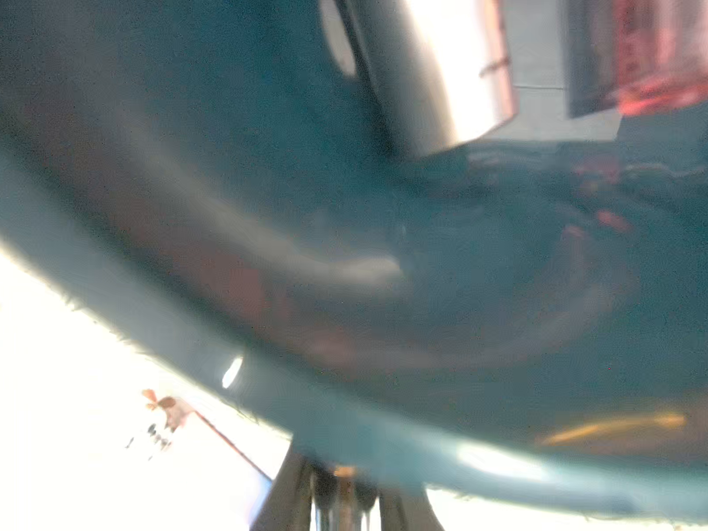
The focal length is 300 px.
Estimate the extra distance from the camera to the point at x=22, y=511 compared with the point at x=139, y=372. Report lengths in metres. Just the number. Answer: 0.035
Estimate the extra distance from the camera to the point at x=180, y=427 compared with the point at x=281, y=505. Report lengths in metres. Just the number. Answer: 0.048
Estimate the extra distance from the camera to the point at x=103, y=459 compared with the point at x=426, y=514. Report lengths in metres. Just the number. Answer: 0.058
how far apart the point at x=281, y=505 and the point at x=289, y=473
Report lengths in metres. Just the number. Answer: 0.009
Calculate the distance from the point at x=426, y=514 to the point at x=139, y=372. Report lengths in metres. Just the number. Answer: 0.099
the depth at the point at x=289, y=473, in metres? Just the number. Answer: 0.071
